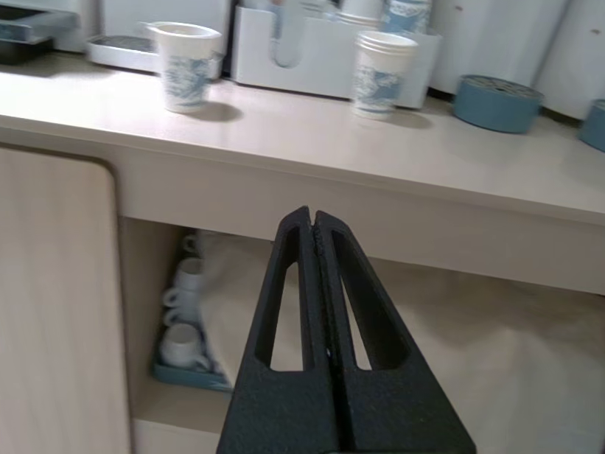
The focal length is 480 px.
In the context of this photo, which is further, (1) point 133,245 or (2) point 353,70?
(2) point 353,70

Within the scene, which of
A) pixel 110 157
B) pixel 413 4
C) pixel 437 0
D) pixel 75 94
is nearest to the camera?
pixel 110 157

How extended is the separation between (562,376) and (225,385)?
0.551 meters

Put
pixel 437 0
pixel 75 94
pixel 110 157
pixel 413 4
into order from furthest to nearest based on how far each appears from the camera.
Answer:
pixel 437 0, pixel 413 4, pixel 75 94, pixel 110 157

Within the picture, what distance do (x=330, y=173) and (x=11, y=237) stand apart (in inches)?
15.46

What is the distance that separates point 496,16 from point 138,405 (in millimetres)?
817

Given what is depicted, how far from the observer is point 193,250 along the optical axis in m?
0.888

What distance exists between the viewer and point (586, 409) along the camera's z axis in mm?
804

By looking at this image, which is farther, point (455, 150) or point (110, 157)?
point (455, 150)

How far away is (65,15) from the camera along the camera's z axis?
0.672 m

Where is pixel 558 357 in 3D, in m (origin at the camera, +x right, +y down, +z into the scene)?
(0.405, 0.207, 0.786)

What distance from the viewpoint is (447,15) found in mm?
766

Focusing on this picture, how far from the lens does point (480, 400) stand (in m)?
0.777

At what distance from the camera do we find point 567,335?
80.8 centimetres

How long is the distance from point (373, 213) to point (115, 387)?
46.4 cm

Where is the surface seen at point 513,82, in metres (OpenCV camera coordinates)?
(0.330, -0.227, 0.791)

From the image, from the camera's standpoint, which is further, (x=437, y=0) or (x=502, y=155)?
(x=437, y=0)

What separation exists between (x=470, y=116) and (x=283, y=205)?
13.76 inches

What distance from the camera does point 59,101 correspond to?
1.796 feet

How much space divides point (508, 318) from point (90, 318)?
63.3 cm

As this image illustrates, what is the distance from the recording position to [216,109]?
0.602 metres

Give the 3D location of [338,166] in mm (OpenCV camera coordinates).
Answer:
(36, -62, 510)

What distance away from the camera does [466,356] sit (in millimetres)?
772
